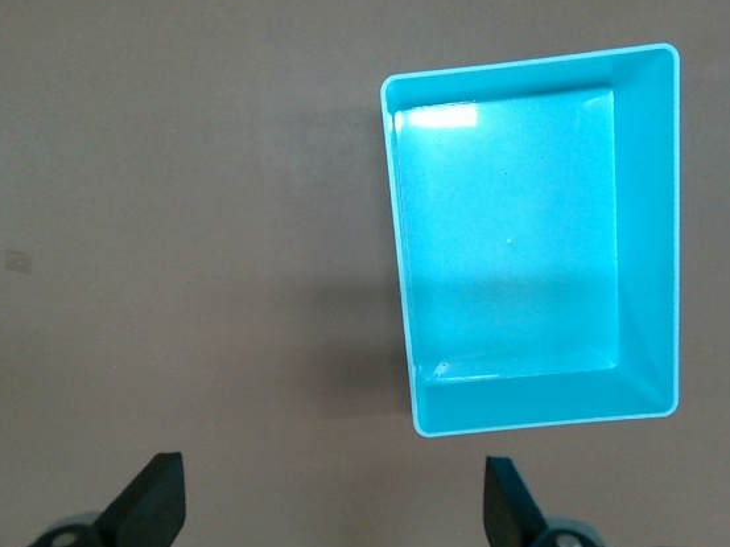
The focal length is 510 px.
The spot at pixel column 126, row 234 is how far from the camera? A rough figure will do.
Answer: Measured from the camera, the spot at pixel column 126, row 234 is 0.55m away.
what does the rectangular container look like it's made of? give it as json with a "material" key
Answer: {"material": "plastic"}
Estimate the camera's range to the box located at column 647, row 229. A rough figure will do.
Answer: The z-distance from the camera to the box located at column 647, row 229 is 0.47m.
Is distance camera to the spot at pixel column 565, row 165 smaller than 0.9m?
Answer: Yep.
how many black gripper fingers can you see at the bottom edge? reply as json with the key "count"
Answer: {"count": 2}
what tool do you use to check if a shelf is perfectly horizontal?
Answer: a spirit level
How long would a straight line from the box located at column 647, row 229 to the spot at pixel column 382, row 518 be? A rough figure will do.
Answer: A string stretched from the box located at column 647, row 229 to the spot at pixel column 382, row 518 would measure 0.42m.
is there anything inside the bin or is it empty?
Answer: it's empty.
